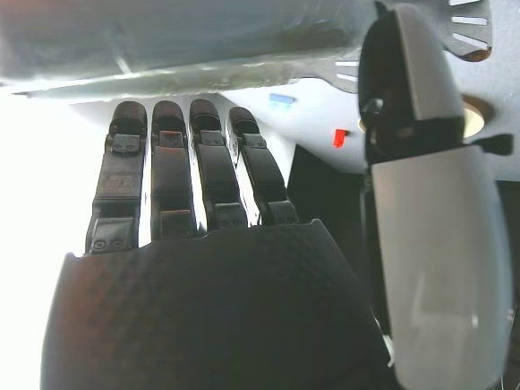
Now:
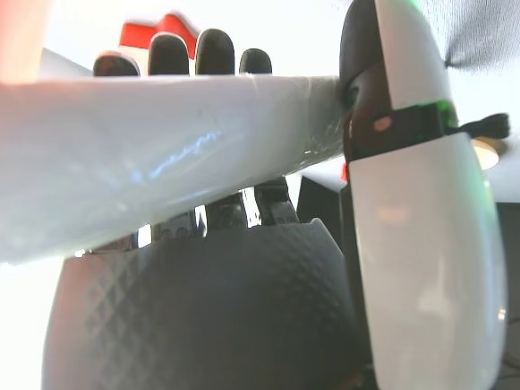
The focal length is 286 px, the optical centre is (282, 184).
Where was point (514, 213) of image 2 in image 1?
[502, 191]
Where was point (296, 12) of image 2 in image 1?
out of view
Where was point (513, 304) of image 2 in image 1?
hidden
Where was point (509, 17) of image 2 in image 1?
out of view
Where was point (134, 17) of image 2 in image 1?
out of view
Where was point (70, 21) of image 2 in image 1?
out of view
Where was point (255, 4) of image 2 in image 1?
out of view
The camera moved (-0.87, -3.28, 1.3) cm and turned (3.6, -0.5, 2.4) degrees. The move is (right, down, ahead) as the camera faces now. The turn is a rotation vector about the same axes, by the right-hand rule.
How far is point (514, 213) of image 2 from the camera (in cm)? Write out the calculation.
Match in image 1: (502, 191)
Lens distortion: too large to triangulate
Depth by eye ~ 63.1 cm
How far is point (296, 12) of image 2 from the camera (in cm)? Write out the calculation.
Match in image 1: out of view, so can't triangulate
Depth by eye ~ 15.1 cm
